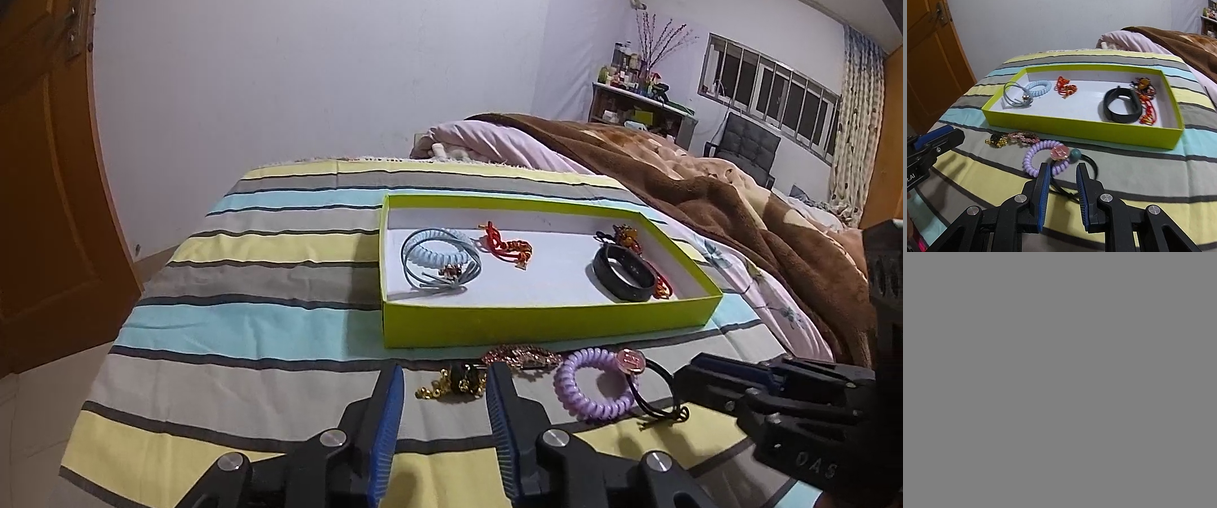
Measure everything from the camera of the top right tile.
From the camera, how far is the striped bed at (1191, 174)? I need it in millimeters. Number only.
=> 124
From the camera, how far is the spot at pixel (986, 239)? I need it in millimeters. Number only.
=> 60
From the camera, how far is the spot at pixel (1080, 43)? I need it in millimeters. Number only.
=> 1263
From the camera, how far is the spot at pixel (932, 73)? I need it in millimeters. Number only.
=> 842
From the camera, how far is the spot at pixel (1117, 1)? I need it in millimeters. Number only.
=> 1019
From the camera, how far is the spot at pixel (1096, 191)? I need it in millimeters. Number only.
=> 85
